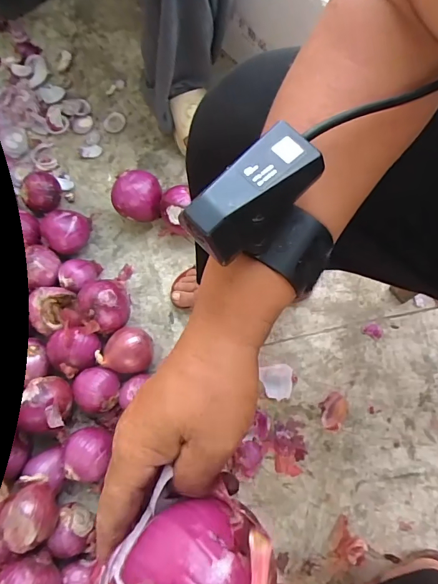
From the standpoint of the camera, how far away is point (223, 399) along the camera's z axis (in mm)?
195

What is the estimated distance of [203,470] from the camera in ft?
0.654

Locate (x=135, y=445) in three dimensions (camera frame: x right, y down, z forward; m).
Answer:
(-0.041, 0.076, 0.196)

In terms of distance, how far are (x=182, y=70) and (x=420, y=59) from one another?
58.7 cm

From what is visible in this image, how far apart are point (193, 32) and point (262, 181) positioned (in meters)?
0.587

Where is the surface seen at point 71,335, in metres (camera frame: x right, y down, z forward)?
(-0.242, 0.072, 0.650)

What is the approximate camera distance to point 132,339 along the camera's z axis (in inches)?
25.78

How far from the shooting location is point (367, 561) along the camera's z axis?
602 millimetres

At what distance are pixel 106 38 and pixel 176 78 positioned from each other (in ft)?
0.936

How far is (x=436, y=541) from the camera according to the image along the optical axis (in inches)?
23.85

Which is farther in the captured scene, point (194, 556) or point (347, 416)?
point (347, 416)

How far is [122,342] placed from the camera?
2.143 feet

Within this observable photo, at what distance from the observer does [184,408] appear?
0.634 feet

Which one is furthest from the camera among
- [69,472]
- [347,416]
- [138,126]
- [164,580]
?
[138,126]

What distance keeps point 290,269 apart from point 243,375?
2.38 inches

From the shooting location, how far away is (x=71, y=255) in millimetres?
764

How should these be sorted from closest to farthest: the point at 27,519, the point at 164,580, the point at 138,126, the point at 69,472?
the point at 164,580, the point at 27,519, the point at 69,472, the point at 138,126

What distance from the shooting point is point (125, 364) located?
25.70 inches

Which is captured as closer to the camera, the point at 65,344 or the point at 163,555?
the point at 163,555

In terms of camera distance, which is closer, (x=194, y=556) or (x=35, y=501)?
(x=194, y=556)

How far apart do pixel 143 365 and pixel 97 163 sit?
1.418ft

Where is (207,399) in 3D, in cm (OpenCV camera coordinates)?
(-0.6, 5.3, 19.4)

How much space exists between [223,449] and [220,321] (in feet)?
0.207
